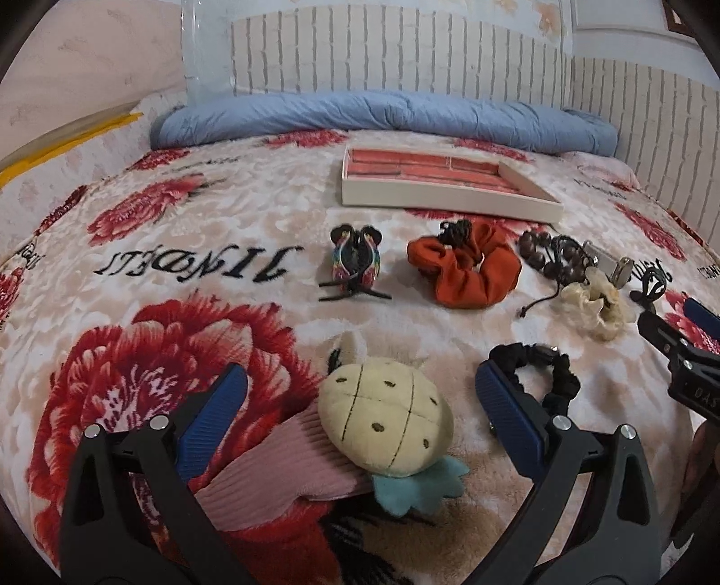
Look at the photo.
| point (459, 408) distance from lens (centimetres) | 13.2 |
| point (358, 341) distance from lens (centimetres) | 17.3 |
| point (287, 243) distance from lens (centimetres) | 26.6 |
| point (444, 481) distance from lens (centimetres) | 9.0 |
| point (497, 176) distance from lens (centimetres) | 49.6 |
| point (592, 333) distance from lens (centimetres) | 16.5 |
